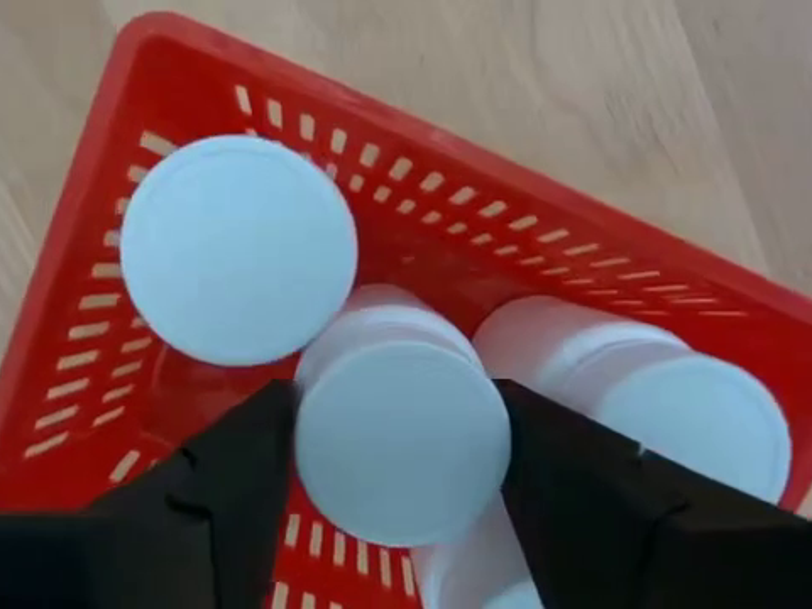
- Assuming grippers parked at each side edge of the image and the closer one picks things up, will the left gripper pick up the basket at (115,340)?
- Yes
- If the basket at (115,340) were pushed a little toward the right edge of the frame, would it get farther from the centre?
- No
